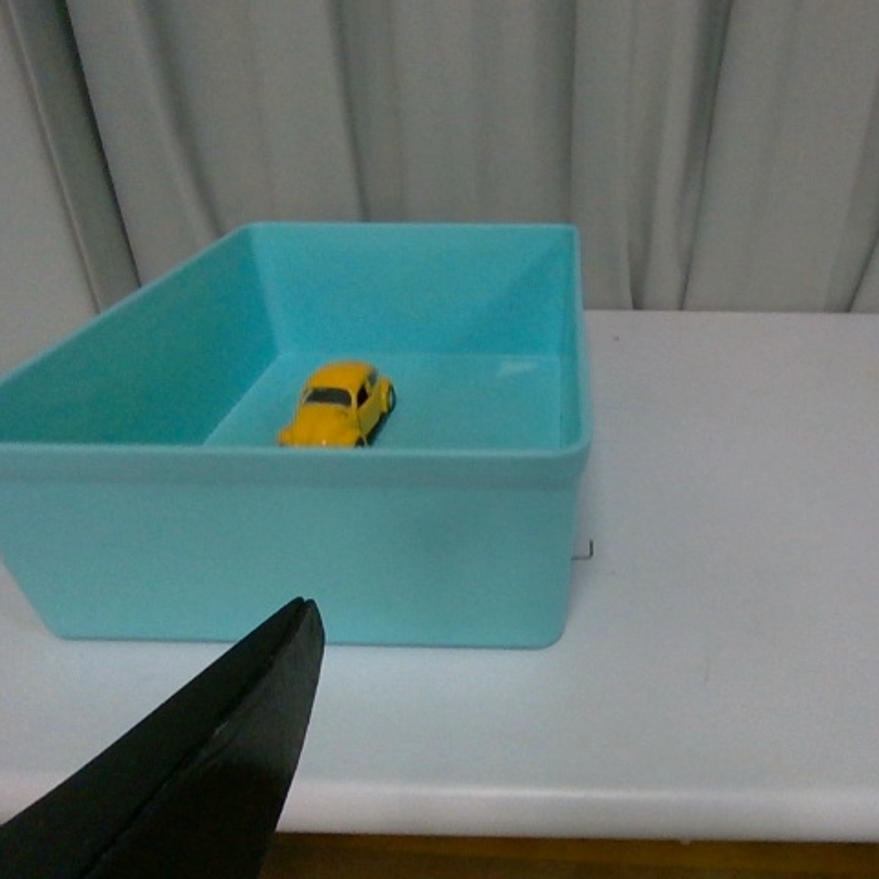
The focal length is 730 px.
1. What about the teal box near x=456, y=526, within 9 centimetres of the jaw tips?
no
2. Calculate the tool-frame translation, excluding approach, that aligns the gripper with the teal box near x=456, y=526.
left by 4.0 centimetres, then down by 9.7 centimetres
